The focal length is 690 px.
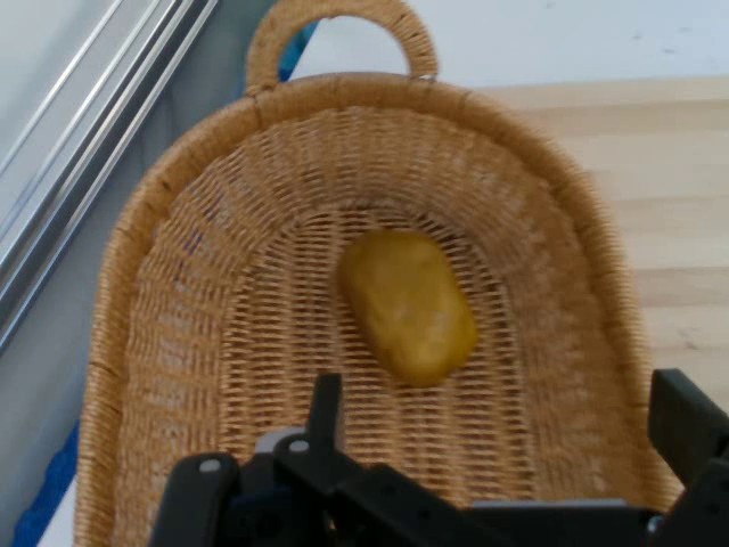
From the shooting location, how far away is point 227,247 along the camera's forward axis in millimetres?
420

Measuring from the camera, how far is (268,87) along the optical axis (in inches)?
15.46

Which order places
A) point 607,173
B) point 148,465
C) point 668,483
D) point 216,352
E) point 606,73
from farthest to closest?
point 606,73 > point 607,173 > point 216,352 > point 148,465 > point 668,483

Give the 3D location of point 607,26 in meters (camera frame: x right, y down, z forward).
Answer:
(0.181, -0.184, 0.519)

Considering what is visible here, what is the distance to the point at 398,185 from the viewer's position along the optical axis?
434 mm

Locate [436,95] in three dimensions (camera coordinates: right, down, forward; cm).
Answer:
(4.0, -10.1, 39.1)

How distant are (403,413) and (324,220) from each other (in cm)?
13.1

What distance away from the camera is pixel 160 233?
387 millimetres

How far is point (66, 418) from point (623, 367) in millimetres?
433

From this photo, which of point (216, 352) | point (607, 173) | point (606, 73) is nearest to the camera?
point (216, 352)

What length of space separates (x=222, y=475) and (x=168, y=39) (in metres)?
0.52

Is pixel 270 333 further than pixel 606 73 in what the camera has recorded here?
No

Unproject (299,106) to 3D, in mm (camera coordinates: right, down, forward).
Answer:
(-39, -97, 402)

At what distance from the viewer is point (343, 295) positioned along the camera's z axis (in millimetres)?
387

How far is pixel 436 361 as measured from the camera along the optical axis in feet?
1.14

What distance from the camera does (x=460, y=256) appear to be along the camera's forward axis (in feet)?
1.37

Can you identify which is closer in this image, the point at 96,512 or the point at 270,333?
the point at 96,512

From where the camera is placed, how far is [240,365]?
0.40m

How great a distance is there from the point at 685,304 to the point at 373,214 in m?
0.19

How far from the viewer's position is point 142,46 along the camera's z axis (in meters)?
0.55

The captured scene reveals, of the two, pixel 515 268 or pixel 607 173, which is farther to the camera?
pixel 607 173

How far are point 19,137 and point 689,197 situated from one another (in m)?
0.46

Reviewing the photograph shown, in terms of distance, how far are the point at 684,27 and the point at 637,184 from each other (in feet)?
0.50
